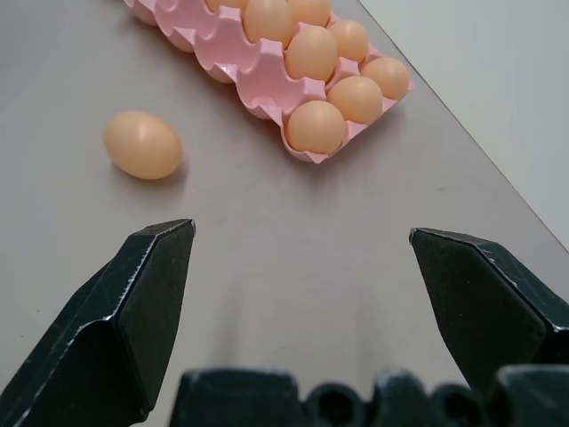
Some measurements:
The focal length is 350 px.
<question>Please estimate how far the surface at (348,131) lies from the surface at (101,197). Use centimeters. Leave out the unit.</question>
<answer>17.1</answer>
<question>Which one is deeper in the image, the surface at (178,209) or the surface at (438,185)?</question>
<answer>surface at (438,185)</answer>
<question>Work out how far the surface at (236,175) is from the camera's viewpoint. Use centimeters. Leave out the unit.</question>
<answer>23.8</answer>
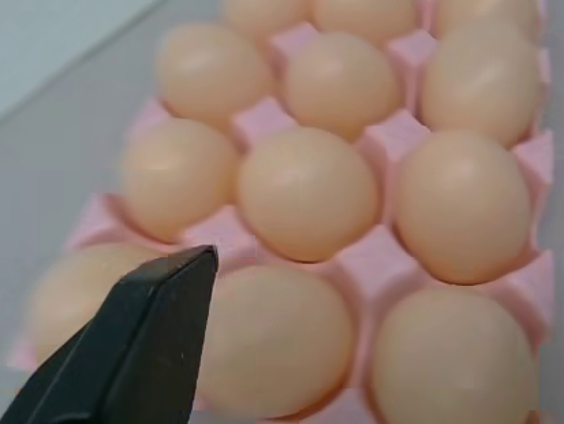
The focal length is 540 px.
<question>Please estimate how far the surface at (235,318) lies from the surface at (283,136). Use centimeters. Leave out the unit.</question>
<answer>5.6</answer>
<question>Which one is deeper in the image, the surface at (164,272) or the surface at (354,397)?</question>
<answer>surface at (354,397)</answer>
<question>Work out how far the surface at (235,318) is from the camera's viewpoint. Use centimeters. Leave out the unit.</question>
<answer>12.3</answer>
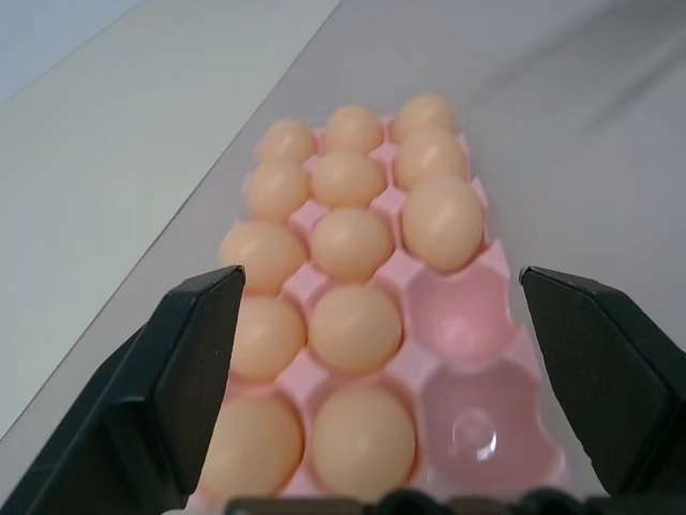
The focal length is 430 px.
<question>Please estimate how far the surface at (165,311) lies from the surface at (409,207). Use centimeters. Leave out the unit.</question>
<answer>14.3</answer>
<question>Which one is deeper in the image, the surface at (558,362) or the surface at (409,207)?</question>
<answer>surface at (409,207)</answer>
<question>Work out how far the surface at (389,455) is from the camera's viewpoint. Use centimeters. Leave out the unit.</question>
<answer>13.6</answer>
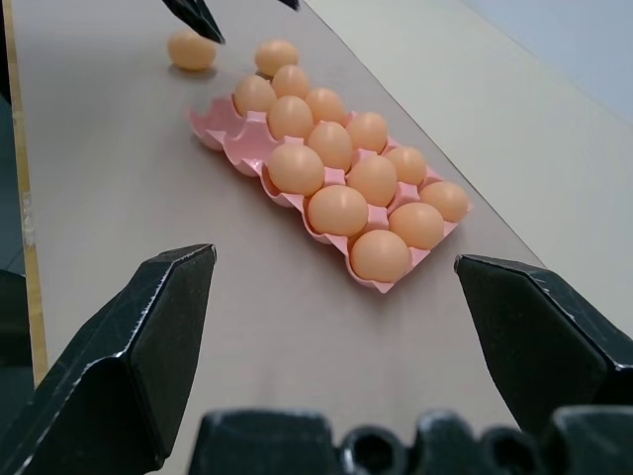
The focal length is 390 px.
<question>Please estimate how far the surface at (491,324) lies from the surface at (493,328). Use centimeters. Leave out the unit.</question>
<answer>0.1</answer>
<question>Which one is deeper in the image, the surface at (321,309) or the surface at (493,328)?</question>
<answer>surface at (321,309)</answer>
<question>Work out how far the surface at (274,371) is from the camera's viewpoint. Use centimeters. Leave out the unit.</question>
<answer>22.6</answer>
